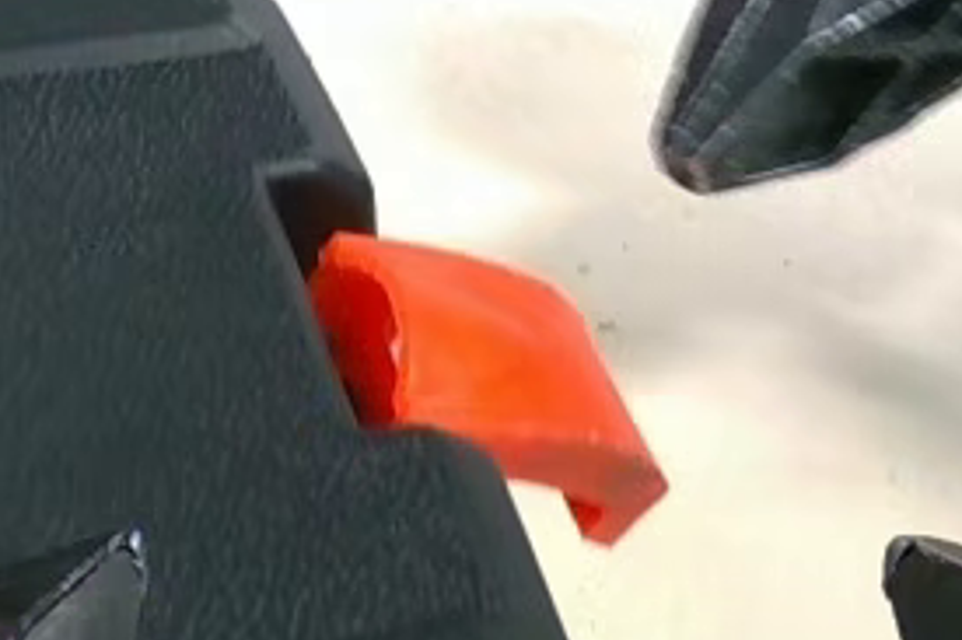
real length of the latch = 3.8 cm
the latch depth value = 13.1 cm
